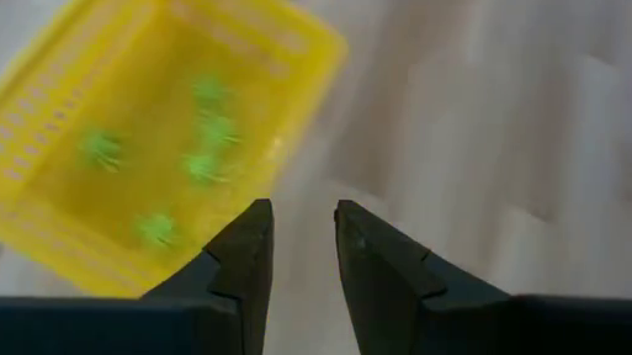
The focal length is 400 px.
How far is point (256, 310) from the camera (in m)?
0.071
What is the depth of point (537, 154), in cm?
27.5
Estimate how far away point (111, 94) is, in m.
0.215
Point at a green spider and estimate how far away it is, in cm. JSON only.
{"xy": [101, 143], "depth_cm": 20.8}
